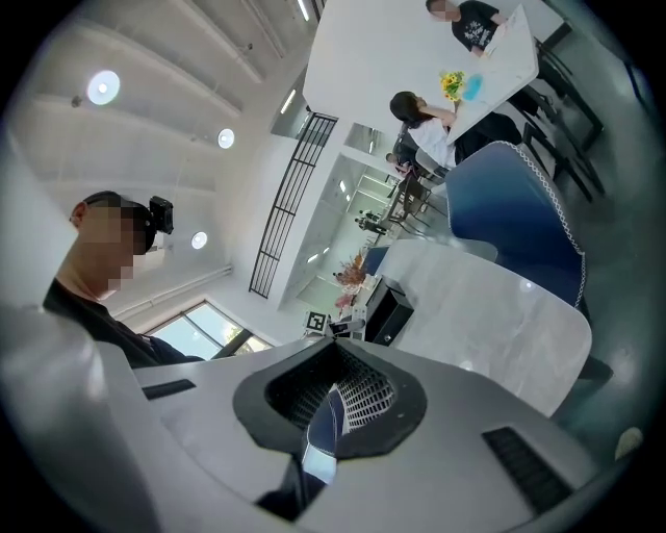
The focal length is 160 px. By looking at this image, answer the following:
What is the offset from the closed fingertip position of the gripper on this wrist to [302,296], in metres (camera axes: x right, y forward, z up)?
(-1.242, 5.775, -1.274)

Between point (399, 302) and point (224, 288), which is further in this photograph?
point (224, 288)

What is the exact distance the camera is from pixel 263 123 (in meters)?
3.473

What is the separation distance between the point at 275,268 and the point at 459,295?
493.7 centimetres

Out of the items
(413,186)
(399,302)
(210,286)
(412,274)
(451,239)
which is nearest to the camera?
(399,302)

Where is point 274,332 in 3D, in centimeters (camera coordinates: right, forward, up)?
(-166.6, 395.7, -195.3)

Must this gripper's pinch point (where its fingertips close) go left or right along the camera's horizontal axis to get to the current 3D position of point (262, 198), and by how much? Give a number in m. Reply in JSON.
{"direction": "left", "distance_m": 2.078}

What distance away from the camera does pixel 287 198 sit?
4.114 meters

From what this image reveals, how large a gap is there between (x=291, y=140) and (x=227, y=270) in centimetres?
461.6

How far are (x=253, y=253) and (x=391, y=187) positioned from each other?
16.752 ft

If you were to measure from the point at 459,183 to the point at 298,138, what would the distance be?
485.4 cm

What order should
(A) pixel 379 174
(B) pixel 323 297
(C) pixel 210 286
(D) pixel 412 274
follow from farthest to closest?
(B) pixel 323 297
(A) pixel 379 174
(C) pixel 210 286
(D) pixel 412 274

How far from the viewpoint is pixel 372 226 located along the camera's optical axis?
14.961 ft

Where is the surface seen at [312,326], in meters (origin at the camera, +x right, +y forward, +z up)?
(-0.070, 0.470, -0.203)

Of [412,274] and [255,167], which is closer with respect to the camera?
[412,274]

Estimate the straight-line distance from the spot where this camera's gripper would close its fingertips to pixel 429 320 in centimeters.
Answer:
35.1

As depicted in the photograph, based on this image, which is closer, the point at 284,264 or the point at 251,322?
the point at 251,322

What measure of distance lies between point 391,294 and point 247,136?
5.572m

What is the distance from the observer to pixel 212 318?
3544 mm

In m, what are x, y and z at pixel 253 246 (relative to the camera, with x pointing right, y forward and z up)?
(-2.551, 4.601, 0.479)

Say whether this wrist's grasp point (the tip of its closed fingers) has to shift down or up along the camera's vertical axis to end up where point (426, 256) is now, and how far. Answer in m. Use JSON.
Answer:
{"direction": "up", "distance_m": 0.070}

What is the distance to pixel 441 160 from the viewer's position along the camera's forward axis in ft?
3.217

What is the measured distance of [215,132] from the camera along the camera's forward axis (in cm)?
293.9

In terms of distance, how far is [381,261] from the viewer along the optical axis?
1238mm

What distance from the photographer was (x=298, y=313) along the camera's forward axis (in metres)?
4.998

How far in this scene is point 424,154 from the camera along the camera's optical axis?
1184mm

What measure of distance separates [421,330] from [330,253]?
541.5cm
